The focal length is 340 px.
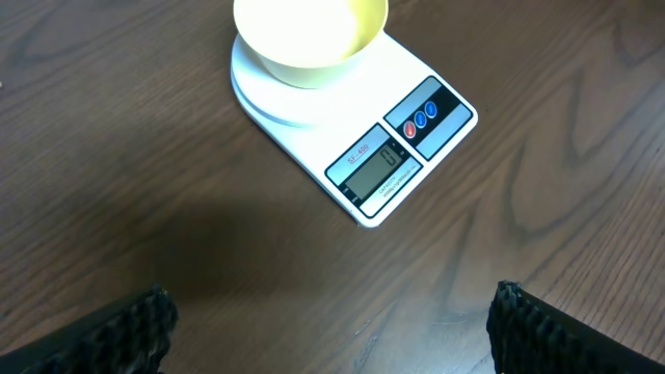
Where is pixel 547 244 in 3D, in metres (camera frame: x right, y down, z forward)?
(0.178, 0.048, 0.281)

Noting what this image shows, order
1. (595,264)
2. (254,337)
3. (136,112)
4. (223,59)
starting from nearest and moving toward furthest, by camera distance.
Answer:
(254,337), (595,264), (136,112), (223,59)

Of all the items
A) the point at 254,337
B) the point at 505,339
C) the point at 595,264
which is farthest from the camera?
the point at 595,264

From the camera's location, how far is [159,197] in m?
0.289

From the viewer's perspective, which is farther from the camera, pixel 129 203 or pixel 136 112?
pixel 136 112

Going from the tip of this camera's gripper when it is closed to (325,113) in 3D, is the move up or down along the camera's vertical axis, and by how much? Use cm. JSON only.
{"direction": "up", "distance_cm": 9.6}

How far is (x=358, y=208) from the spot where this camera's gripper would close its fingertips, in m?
0.179

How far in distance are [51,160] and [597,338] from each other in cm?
39.0

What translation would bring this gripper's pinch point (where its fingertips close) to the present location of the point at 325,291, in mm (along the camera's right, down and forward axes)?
(-6, 48, 170)

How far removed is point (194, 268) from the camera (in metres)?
0.270

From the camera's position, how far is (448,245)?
28.0cm

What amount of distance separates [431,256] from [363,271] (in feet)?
0.190

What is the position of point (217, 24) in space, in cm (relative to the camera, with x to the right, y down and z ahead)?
(-12.4, -17.3, 35.6)

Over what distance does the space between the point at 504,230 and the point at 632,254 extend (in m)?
0.107

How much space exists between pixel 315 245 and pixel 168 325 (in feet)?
0.611

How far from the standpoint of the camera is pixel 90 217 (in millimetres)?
283

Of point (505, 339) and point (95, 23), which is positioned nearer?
point (505, 339)

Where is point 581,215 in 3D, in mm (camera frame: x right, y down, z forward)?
(215, 25, 291)

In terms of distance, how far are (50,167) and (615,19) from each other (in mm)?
591

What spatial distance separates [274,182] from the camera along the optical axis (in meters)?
0.296

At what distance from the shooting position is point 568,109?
32.7 centimetres

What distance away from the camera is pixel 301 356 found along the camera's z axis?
249mm

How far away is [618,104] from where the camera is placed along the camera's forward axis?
0.330 m

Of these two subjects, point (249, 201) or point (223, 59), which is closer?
point (249, 201)

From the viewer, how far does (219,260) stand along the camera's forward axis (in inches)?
10.72

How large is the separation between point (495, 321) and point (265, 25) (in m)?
0.274

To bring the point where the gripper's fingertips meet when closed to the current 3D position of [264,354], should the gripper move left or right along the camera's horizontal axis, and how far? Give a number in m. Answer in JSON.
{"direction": "left", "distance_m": 0.051}
